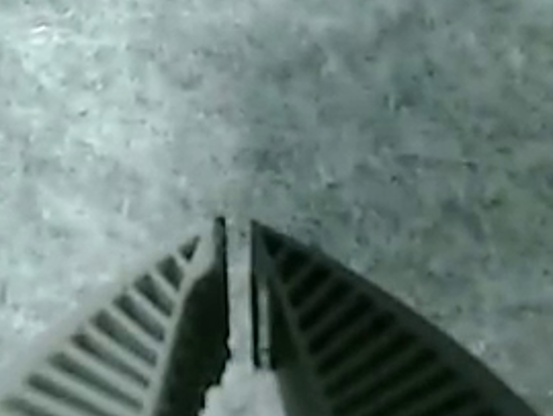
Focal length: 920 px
Prompt: Next: point (320, 39) or point (433, 369), which is closer to the camera?
Response: Point (433, 369).

Prompt: How far from the camera would you say point (373, 226) is? A rough figure will do.
Response: 142 millimeters.

Prompt: Please determine how far apart point (298, 312) and point (373, 226) are. A rough figure will do.
Response: 37 millimeters.

Prompt: What's the camera depth reading for point (390, 52)? A rough figure will do.
Response: 140 millimeters.

Prompt: Find the real distance, not the image one, between point (316, 343) and point (207, 242). A rough figure will do.
Response: 24 millimeters.

Prompt: What distance separates point (207, 242) from the camera? A rough figure will do.
Response: 122 millimeters.

